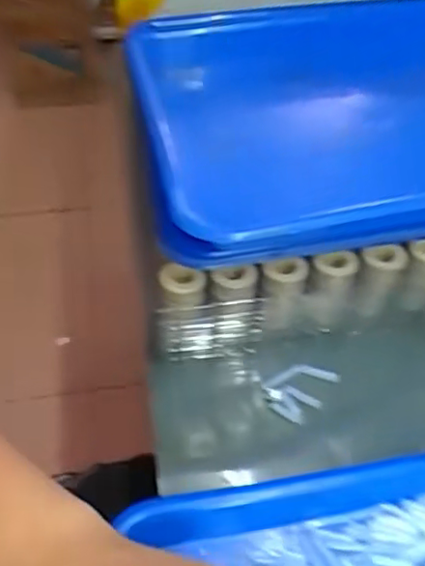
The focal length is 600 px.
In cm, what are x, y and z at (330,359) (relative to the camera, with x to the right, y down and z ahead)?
(7.8, 5.1, 39.9)

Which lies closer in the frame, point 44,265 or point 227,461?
point 227,461

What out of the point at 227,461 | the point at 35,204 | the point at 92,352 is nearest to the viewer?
the point at 227,461

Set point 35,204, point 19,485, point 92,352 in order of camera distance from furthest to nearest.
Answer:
point 92,352, point 35,204, point 19,485

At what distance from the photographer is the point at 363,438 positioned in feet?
1.221

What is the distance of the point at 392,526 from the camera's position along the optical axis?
0.333m

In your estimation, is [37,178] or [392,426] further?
[37,178]

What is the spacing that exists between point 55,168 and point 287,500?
1.328 meters

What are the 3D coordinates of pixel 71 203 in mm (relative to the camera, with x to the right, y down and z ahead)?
(-352, -199, 1510)

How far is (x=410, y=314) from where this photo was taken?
41.2cm

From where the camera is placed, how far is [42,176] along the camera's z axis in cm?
153.0

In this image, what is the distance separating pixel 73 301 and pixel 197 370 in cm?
134.5

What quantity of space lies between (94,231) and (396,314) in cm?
122.6

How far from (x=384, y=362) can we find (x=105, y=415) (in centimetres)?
84.2

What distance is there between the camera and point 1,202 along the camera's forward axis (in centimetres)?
155.0

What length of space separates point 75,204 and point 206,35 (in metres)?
1.109

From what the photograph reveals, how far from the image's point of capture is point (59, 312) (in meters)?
1.713

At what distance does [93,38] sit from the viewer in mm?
1531

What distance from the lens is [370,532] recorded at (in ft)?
1.087

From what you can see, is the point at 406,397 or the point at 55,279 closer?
the point at 406,397

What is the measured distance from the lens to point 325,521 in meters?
0.337

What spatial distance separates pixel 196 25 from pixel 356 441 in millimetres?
327

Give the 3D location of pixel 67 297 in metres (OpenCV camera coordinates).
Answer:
(-0.406, 0.042, 1.685)
